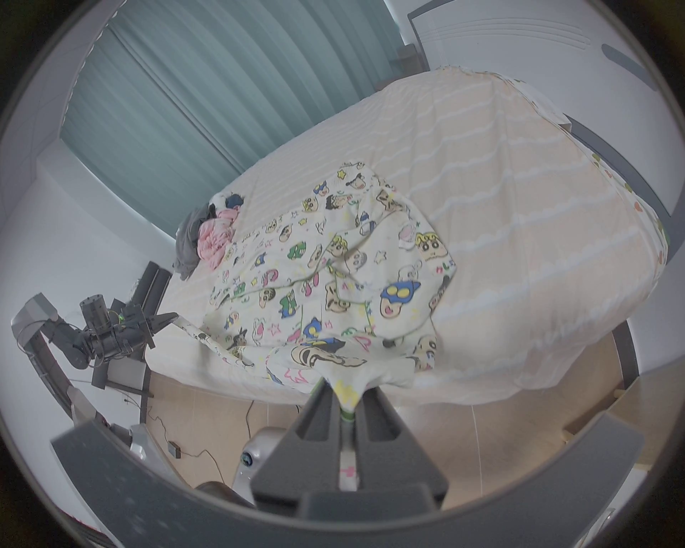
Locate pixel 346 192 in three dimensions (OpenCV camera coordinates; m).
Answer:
(0.010, -0.177, 0.379)

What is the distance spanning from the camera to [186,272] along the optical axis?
2.269ft

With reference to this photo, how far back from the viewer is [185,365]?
422 millimetres

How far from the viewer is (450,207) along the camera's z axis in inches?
9.92

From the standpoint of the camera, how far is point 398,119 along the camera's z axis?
0.451 meters

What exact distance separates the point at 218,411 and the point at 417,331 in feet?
4.028

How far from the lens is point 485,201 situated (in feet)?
0.735

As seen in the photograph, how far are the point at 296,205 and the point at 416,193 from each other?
0.329 meters

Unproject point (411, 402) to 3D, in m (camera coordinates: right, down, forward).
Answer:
(0.091, 0.169, 0.205)

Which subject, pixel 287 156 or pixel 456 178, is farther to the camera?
pixel 287 156

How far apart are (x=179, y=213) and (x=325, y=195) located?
2.399 metres

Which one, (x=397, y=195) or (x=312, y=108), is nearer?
(x=397, y=195)

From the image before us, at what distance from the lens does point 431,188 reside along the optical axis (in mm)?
292

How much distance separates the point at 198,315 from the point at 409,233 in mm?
633

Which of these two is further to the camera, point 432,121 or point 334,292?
point 432,121

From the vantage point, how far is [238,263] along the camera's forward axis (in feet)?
1.620

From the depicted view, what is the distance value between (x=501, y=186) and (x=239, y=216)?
2.876ft

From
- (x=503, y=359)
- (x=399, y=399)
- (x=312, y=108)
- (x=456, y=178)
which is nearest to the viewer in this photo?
(x=503, y=359)

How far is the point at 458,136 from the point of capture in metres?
0.279

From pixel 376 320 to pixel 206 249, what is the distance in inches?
26.19

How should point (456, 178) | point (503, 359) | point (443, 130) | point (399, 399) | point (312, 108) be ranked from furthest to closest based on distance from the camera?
point (312, 108) > point (443, 130) > point (456, 178) > point (399, 399) > point (503, 359)

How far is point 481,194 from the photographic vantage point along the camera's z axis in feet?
0.760

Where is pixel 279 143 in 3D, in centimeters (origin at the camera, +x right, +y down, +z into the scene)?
(-53.7, -112.9, 135.1)
